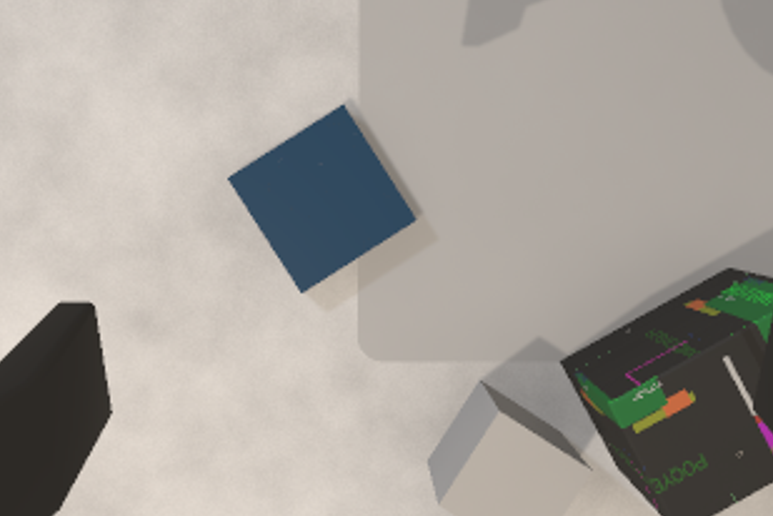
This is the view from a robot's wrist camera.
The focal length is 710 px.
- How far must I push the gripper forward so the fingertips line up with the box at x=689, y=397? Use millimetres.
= 82
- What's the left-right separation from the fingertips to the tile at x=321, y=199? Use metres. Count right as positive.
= -0.027
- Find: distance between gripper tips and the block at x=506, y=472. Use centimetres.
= 13.7
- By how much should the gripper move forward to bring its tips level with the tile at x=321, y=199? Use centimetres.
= 14.4
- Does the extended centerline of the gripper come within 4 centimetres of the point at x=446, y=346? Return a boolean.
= false
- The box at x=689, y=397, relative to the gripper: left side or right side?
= right
